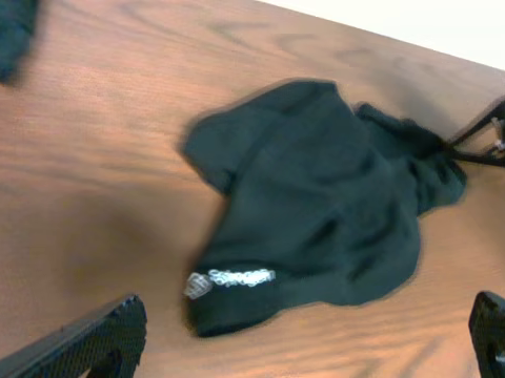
> How far to the side of the end effector does the black fabric at 330,174 lie?
2.8 cm right
> How far is the black fabric at 330,174 from me, looking through this camera?
32.3 cm
